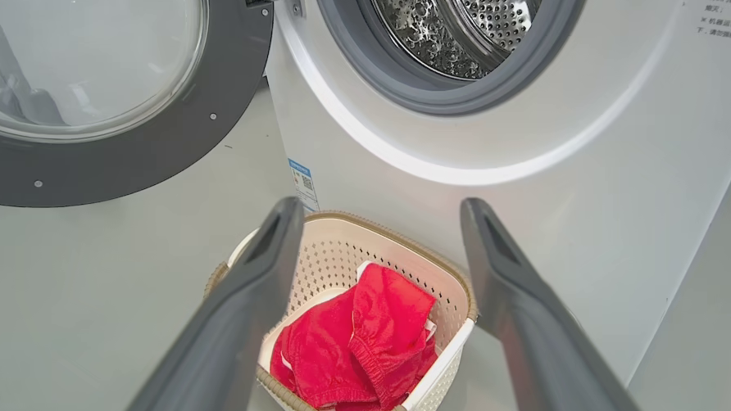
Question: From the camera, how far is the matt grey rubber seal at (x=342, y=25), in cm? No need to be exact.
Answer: 45 centimetres

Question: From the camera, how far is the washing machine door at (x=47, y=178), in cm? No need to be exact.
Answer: 39 centimetres

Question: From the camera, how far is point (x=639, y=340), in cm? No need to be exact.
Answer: 37 centimetres

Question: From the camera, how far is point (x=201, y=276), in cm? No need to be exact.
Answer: 67 centimetres

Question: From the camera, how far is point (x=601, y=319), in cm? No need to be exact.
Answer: 39 centimetres

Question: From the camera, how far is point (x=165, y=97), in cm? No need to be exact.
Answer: 43 centimetres

